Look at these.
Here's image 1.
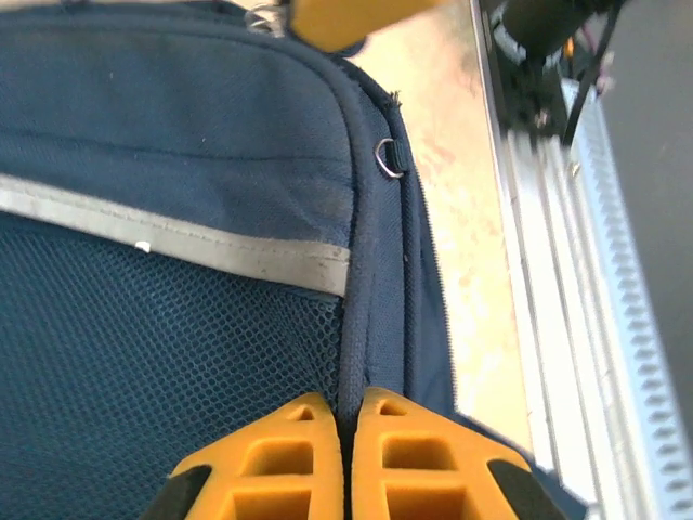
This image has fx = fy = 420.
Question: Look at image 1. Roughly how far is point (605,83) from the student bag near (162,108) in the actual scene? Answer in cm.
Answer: 46 centimeters

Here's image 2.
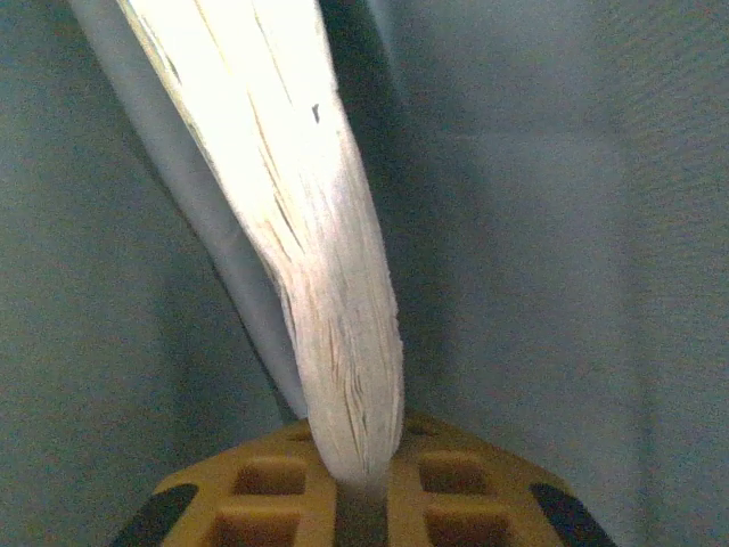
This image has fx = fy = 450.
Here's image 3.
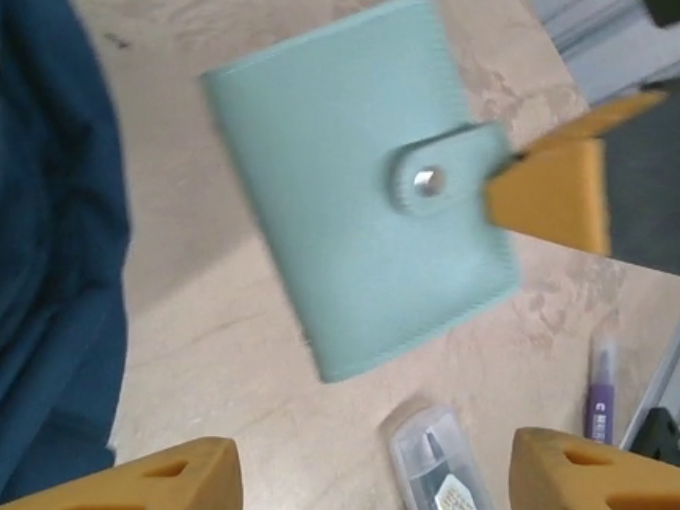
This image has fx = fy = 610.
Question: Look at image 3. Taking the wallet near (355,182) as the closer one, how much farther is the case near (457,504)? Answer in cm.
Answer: 12 centimeters

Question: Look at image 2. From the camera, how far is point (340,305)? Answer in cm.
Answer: 6 centimeters

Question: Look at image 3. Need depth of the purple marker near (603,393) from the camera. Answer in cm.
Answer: 41 centimeters

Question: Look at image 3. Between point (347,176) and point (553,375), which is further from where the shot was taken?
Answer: Point (553,375)

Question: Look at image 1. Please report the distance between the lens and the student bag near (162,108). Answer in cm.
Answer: 11 centimeters

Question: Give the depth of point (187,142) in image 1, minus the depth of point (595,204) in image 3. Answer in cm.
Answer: -7 centimeters

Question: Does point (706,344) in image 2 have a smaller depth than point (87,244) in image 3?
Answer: Yes

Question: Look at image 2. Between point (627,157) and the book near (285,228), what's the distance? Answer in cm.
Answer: 6 centimeters

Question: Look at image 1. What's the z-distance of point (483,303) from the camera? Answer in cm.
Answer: 29 centimeters

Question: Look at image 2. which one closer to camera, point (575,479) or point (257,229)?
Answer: Point (257,229)

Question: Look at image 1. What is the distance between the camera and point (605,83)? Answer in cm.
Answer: 42 centimeters

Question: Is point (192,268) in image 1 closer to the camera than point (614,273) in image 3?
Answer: Yes

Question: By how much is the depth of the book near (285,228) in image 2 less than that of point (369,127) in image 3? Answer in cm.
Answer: 12 centimeters

